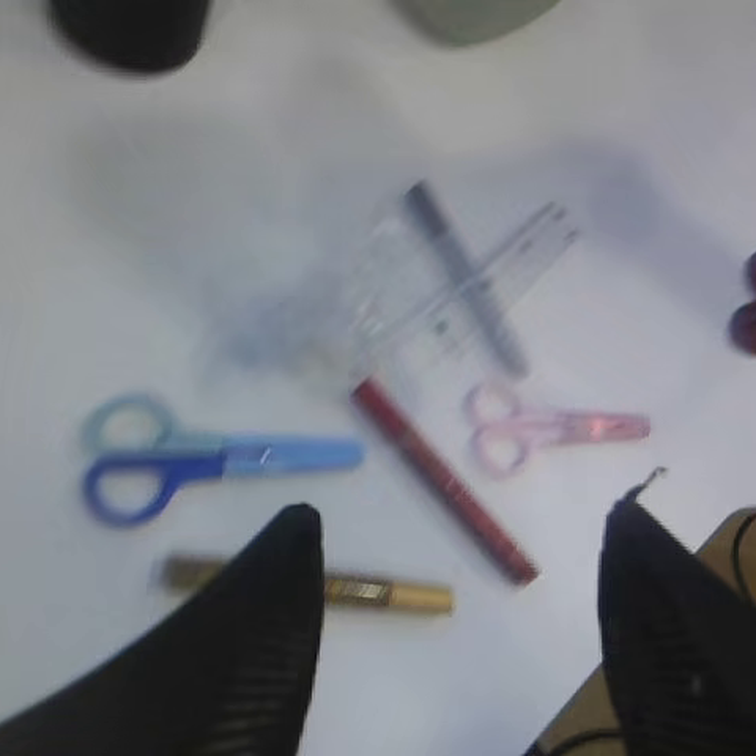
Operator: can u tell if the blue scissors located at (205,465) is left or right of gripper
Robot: left
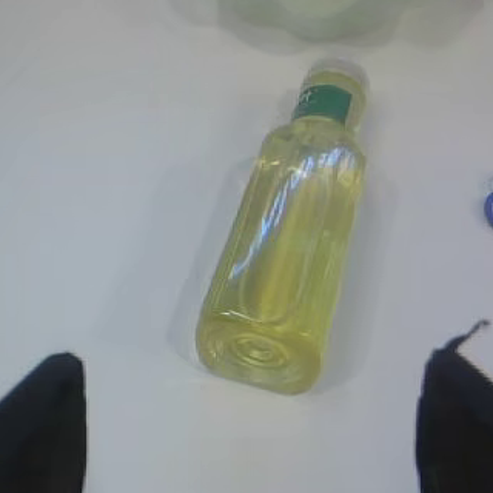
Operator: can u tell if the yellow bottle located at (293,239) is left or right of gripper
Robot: right
